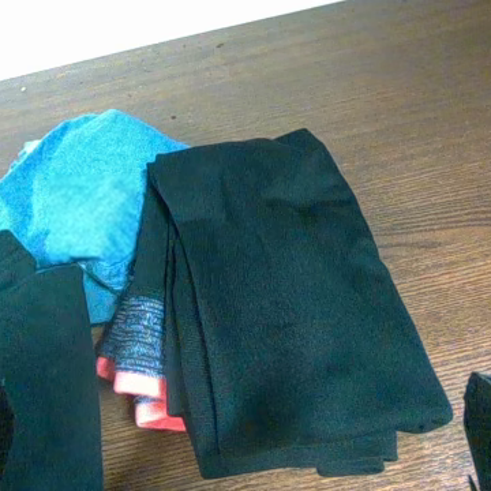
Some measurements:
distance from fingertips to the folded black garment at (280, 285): 11.5 cm
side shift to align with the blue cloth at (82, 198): Left: 8.8 cm
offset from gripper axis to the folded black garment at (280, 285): Right: 2.7 cm, then down: 3.2 cm
